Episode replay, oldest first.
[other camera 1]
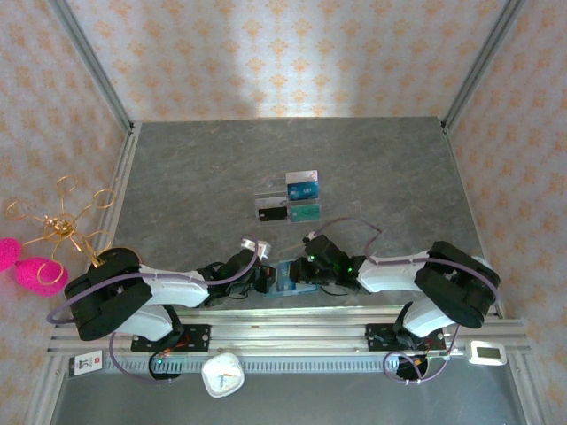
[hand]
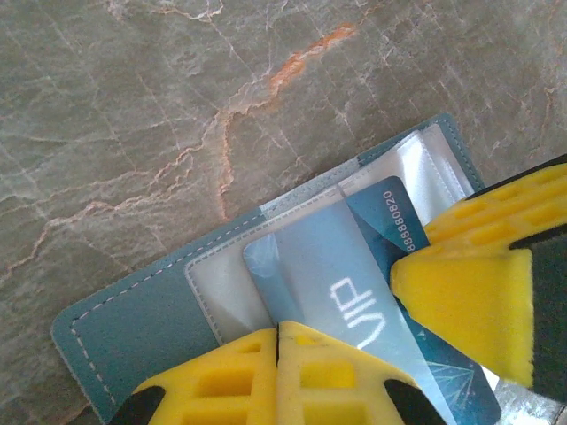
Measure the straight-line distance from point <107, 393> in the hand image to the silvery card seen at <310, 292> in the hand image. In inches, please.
2.2
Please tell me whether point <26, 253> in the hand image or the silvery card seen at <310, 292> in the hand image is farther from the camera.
silvery card seen at <310, 292> in the hand image
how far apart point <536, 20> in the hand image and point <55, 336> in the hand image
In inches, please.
11.9
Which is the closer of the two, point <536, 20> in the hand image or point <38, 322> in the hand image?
point <38, 322> in the hand image
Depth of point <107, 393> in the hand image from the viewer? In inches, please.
3.1
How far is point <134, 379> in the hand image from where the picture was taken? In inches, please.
3.2
